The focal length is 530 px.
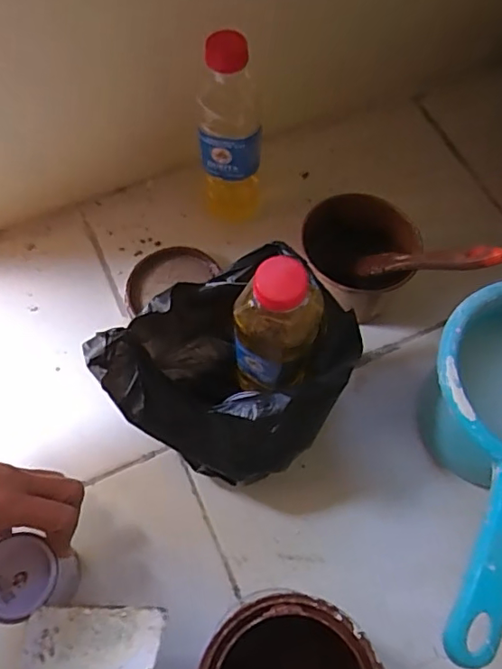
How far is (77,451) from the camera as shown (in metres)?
0.46

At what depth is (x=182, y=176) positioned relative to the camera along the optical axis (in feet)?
1.84

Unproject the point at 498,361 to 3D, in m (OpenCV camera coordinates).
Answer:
(0.200, 0.022, 0.431)

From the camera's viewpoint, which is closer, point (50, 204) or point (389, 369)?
point (389, 369)

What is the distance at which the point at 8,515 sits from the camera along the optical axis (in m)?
0.34

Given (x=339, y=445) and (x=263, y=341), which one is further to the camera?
(x=339, y=445)

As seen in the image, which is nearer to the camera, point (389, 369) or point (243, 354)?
point (243, 354)

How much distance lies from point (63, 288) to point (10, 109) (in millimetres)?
164

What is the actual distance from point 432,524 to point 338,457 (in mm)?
90

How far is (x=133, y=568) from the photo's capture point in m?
0.42

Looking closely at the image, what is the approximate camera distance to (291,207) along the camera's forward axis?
0.56 metres

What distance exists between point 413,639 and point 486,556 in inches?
5.34

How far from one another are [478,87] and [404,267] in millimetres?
308

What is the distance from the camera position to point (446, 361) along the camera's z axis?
359 mm

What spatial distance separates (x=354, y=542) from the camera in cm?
43.0

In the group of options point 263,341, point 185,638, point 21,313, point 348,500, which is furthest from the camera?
point 21,313

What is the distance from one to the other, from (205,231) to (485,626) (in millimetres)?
404

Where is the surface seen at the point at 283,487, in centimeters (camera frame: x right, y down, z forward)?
(2.7, 12.8, 44.6)

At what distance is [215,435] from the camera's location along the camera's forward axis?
37.5 cm

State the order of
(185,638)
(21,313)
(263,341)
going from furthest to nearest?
(21,313)
(185,638)
(263,341)

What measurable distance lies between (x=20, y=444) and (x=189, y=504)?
15.7cm

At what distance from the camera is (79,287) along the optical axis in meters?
0.52

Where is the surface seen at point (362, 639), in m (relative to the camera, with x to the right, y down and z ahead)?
(0.062, 0.169, 0.295)
